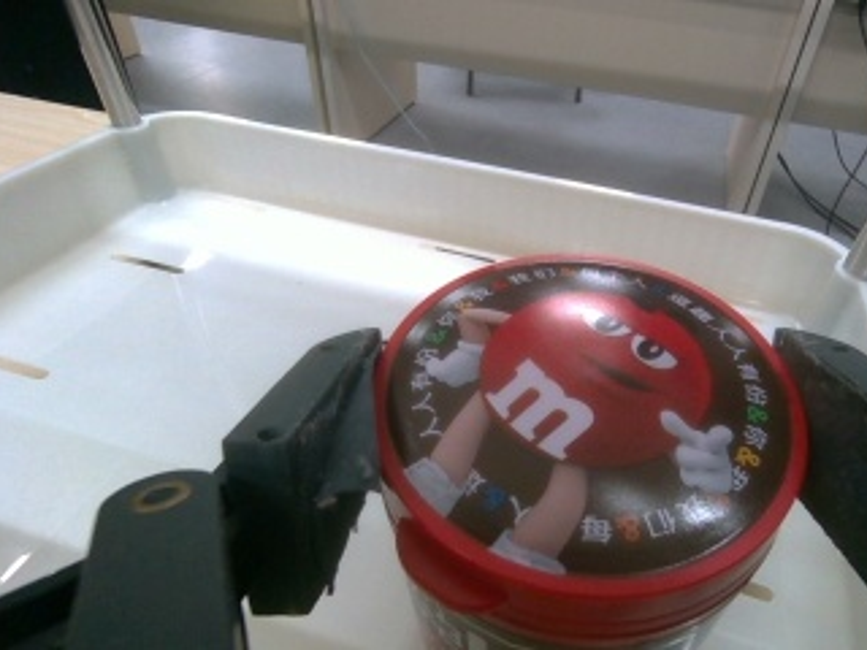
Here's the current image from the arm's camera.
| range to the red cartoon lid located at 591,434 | 7.6 centimetres |
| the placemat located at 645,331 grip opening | not visible |
